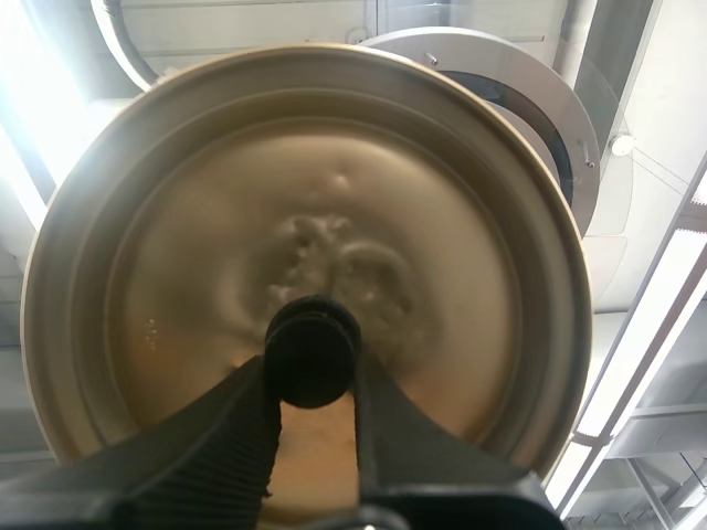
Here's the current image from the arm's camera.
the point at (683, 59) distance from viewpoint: 1.381 meters
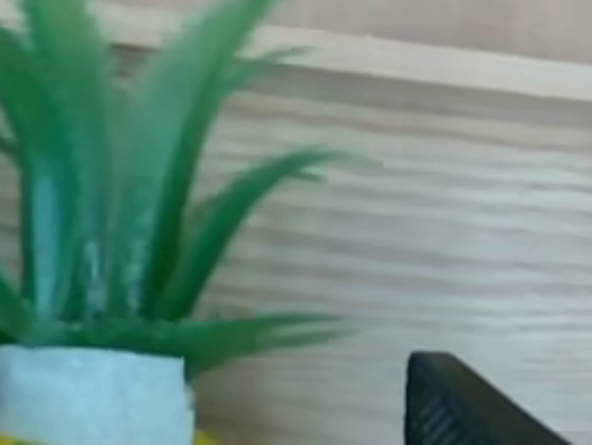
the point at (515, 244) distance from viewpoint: 0.182 meters
